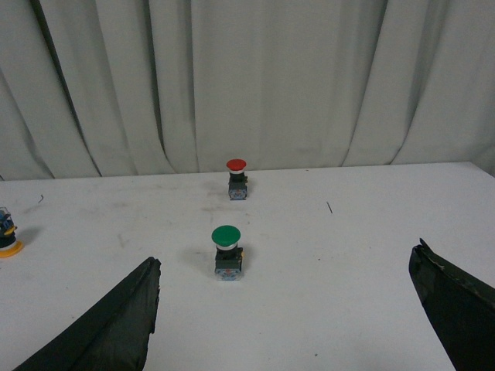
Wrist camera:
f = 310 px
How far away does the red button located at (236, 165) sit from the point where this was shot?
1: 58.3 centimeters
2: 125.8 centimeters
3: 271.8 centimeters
1
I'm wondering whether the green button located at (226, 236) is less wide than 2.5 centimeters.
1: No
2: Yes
1
